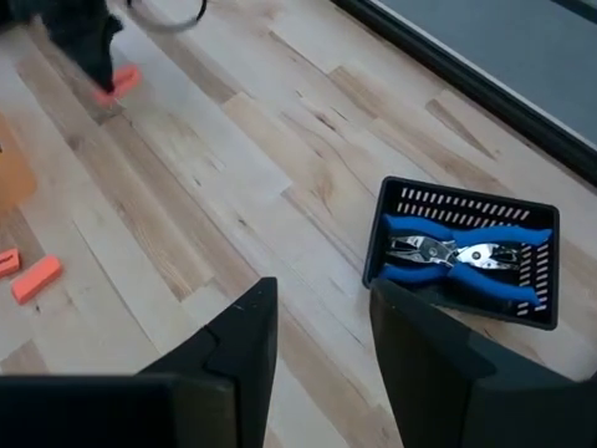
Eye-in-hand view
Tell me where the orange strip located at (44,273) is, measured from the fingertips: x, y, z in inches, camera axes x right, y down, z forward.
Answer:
-10.6, 1.3, 12.6
